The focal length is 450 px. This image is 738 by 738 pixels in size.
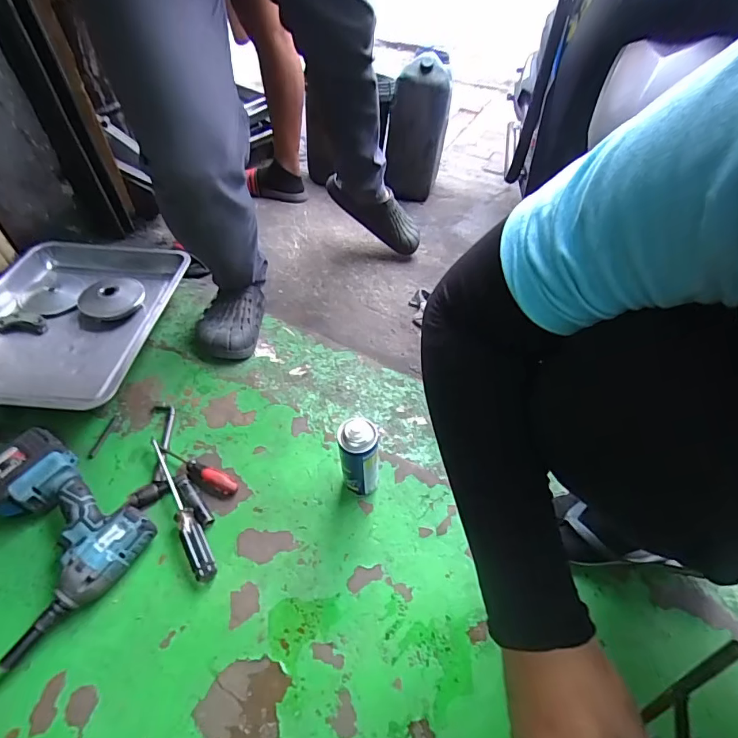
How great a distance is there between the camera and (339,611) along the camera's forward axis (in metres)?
0.58

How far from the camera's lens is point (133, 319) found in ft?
2.93

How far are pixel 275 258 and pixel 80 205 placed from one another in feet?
1.55

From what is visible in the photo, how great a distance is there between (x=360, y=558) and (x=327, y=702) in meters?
0.16

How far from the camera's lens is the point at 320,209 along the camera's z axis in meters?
1.43

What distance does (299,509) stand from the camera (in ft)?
2.17

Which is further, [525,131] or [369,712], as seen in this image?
[525,131]

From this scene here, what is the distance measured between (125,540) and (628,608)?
65.1 cm

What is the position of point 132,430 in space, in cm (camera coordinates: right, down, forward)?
(-38.8, 10.1, 74.3)

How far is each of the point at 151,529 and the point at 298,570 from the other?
20.5cm

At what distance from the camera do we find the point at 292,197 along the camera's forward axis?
56.59 inches

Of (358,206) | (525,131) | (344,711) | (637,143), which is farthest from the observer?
(358,206)

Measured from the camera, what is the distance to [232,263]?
775 mm

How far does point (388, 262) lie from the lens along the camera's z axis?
4.009ft

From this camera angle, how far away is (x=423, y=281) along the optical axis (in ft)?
3.74

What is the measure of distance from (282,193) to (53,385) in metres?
0.92

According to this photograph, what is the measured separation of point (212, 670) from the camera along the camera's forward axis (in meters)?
0.54

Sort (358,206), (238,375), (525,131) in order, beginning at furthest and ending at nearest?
(358,206)
(525,131)
(238,375)

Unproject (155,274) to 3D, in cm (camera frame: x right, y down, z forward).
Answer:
(-46.7, -20.7, 99.2)

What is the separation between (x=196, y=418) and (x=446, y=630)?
1.624ft

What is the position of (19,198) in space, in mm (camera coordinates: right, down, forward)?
(-754, -369, 979)

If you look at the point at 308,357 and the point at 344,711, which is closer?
the point at 344,711

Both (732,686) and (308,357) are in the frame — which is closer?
(732,686)
